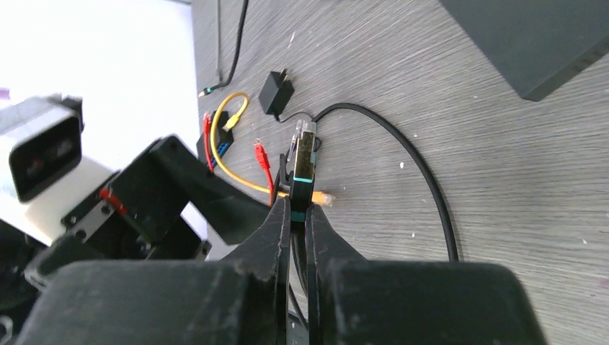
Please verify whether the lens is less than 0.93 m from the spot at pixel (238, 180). Yes
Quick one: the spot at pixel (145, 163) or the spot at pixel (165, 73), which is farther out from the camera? The spot at pixel (165, 73)
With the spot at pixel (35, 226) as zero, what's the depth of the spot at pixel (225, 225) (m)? Approximately 0.071 m
